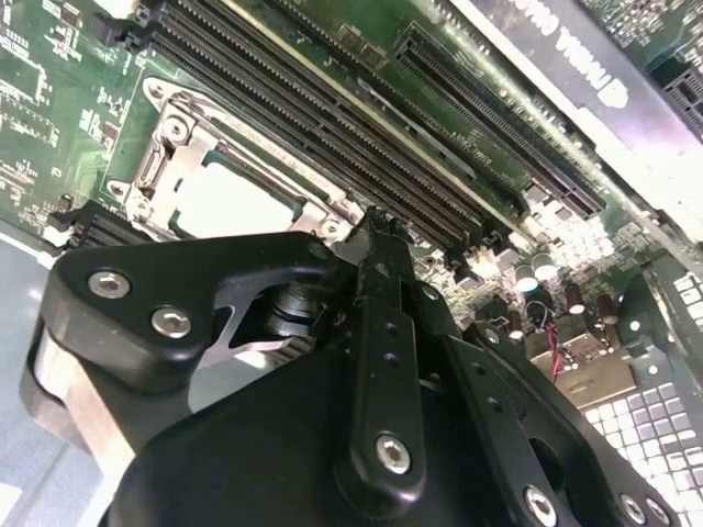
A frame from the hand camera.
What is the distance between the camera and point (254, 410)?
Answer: 2.6 in
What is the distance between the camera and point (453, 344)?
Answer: 3.8 in
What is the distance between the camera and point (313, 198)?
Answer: 6.8 in
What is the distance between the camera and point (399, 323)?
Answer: 3.7 in
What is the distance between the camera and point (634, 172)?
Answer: 3.0 in
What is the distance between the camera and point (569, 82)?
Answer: 2.7 in
